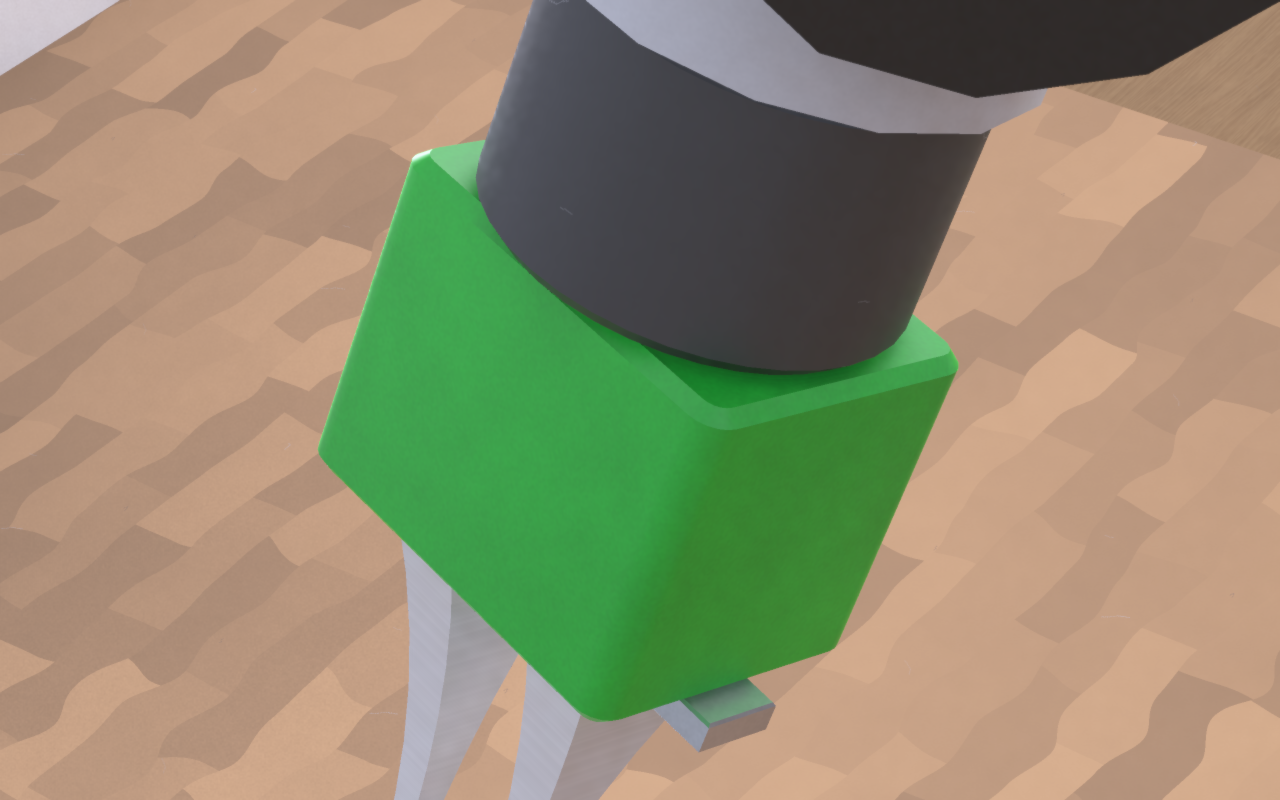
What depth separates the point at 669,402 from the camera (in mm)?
519

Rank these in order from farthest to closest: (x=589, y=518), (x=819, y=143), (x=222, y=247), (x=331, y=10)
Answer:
(x=331, y=10) → (x=222, y=247) → (x=589, y=518) → (x=819, y=143)

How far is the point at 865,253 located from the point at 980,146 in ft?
0.084

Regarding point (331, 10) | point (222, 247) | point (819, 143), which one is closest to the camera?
point (819, 143)

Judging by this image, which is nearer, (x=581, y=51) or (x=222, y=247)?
(x=581, y=51)

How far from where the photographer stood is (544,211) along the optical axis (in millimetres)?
522

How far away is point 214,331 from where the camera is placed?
126.0 centimetres

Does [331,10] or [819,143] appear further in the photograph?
[331,10]

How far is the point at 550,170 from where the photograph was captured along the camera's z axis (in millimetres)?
519

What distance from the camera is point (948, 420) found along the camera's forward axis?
1196mm

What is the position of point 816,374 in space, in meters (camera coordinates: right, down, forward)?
(0.027, -0.004, 0.533)

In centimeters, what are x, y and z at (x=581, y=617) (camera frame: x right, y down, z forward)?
(-0.9, 3.3, 54.0)

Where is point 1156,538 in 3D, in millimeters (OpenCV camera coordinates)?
(166, 45, 1141)

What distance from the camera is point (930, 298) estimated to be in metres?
1.253

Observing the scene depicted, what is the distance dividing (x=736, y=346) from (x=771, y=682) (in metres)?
0.584

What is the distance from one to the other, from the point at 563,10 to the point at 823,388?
0.069 meters

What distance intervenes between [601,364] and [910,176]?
0.055 m

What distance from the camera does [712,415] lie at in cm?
51.6

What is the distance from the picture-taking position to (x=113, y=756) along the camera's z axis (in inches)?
42.72

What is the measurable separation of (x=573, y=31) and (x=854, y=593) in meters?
0.113

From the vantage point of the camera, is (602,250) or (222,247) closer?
(602,250)

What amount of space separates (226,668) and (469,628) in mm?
532

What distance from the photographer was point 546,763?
583 millimetres
